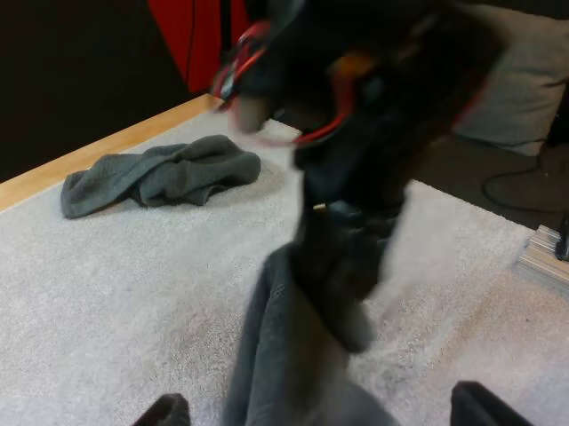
### What is the distance between the camera and pixel (38,177)? Answer in centimeters. Reply in plain English.
Depth: 63.9 cm.

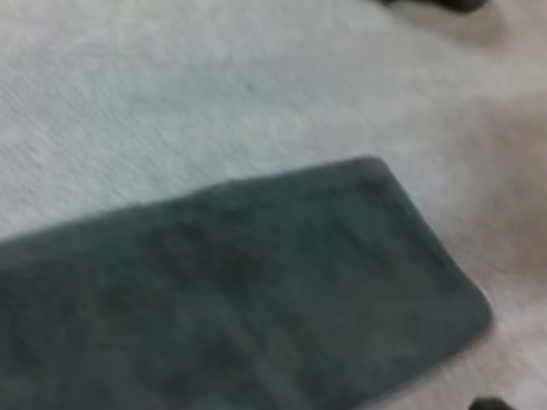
### What is the distance between the camera and pixel (72,298)? Answer in centimeters. Reply in plain English.
Depth: 28.1 cm.

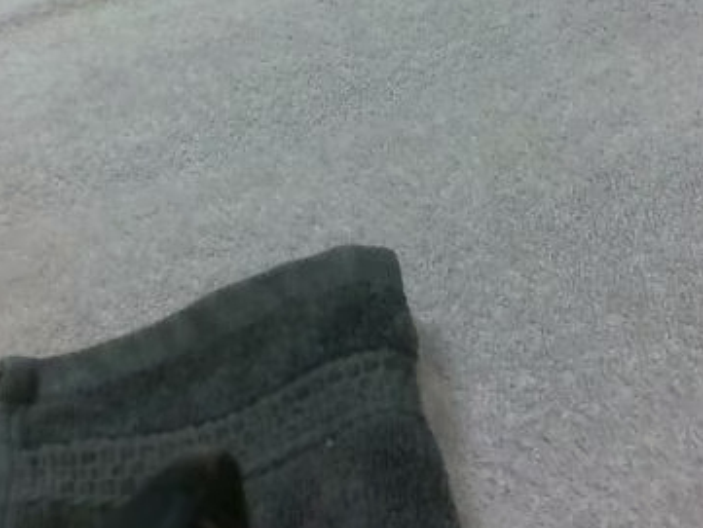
### What is the distance between the camera and pixel (178,10)? Answer in centimeters. Reply in plain English.
Depth: 44.2 cm.

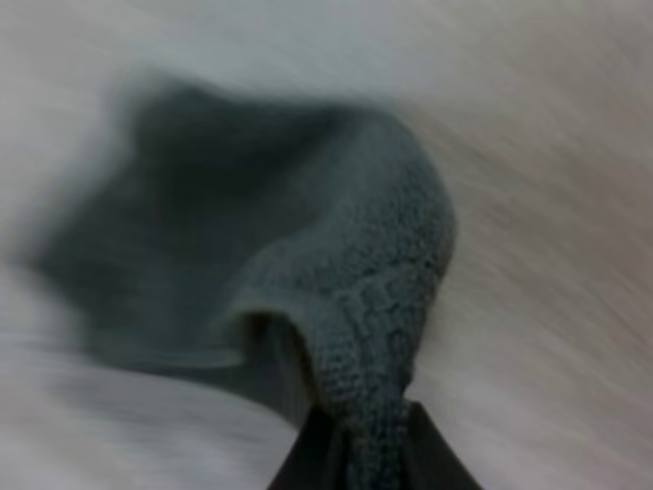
### What is the distance between the camera and pixel (3,51)? Answer in centimeters. Reply in plain English.
Depth: 31.7 cm.

